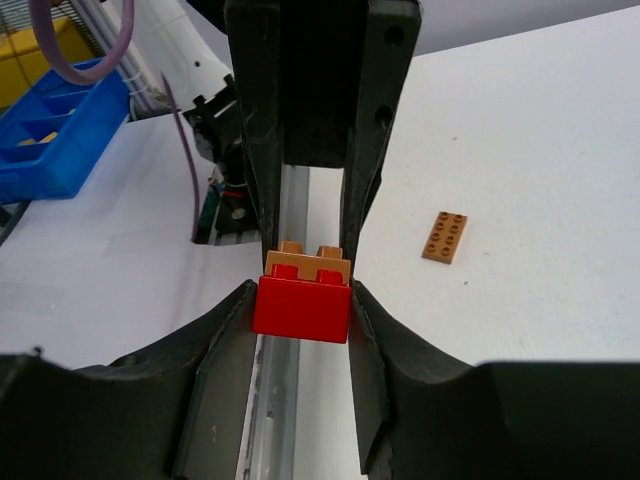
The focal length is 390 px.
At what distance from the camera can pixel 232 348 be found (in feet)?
0.321

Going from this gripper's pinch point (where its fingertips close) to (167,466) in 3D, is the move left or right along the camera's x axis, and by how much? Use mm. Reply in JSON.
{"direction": "left", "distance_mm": 19}

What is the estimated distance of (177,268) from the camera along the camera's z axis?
0.512m

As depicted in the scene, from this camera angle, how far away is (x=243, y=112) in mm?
173

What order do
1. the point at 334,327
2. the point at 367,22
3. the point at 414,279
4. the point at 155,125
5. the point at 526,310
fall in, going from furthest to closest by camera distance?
the point at 155,125 → the point at 414,279 → the point at 526,310 → the point at 367,22 → the point at 334,327

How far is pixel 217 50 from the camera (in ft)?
2.416

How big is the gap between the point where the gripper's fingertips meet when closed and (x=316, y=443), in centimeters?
24.8

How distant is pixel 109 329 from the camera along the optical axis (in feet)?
1.563

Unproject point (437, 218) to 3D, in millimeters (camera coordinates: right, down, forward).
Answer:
(135, -32, 451)

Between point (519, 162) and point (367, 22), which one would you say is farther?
point (519, 162)

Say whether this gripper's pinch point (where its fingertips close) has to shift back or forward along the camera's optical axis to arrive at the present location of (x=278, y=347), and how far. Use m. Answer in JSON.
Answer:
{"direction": "forward", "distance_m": 0.260}

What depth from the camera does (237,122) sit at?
1.559 ft

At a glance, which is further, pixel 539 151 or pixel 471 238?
pixel 539 151

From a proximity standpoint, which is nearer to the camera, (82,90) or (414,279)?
(414,279)

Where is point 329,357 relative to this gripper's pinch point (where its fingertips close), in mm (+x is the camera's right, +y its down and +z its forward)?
(15, 94, 239)

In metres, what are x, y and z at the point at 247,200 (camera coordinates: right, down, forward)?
(-0.100, -0.062, 0.540)

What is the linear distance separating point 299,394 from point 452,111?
0.453 metres

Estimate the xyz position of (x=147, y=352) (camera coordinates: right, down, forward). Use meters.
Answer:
(-0.036, 0.022, 0.082)

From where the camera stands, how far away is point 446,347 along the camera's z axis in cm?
36.5

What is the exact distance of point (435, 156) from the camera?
528 mm

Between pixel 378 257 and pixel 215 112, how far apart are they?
253 mm

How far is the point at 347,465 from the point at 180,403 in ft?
1.013

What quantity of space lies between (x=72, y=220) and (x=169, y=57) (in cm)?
36.9

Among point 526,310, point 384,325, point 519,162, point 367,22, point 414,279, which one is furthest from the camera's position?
point 519,162

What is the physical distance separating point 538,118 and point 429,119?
0.475ft

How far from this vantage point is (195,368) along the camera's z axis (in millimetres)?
72

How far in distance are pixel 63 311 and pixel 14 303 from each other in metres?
0.100
